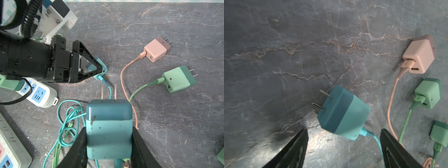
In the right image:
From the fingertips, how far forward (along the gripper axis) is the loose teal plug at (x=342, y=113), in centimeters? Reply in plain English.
For the fingertips to be even with the loose teal plug at (x=342, y=113), the arm must advance 0.7 centimeters.
